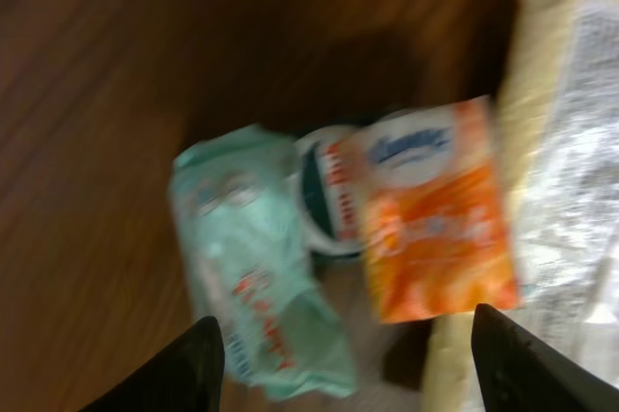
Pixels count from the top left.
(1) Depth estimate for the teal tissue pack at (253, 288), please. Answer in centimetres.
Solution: 15.5 centimetres.
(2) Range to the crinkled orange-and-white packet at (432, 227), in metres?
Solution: 0.128 metres.
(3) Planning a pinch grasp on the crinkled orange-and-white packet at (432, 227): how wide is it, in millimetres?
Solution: 48 millimetres.
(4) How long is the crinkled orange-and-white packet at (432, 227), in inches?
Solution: 2.8 inches.
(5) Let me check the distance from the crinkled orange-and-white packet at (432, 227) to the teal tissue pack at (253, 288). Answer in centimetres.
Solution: 7.7 centimetres.
